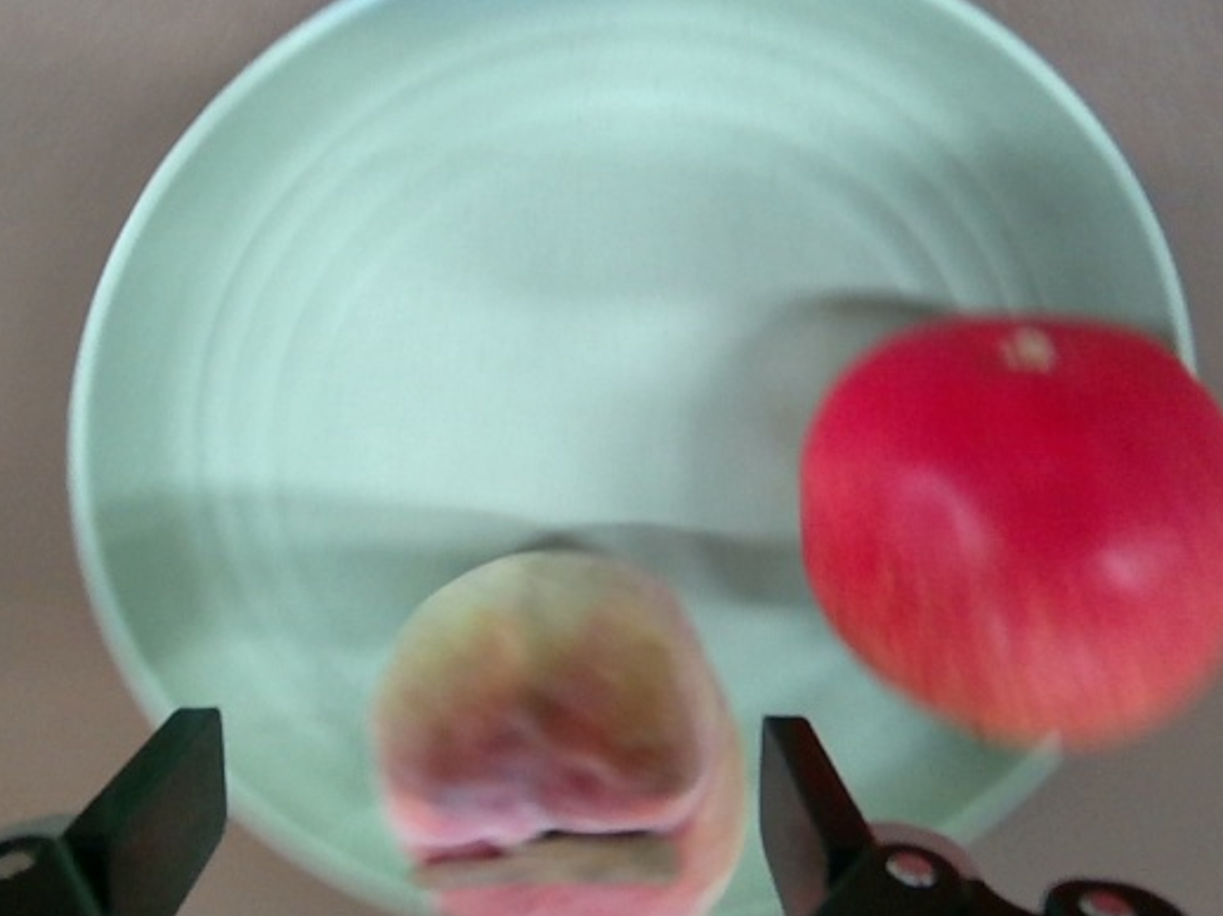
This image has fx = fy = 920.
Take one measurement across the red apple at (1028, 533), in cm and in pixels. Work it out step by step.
Actual size ≈ 7.5 cm
Endpoints: (1028, 317), (1028, 744)
Size in pixels = 744 - 317 = 427 px
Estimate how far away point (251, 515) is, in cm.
20.4
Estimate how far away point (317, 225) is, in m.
0.186
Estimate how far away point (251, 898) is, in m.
0.254
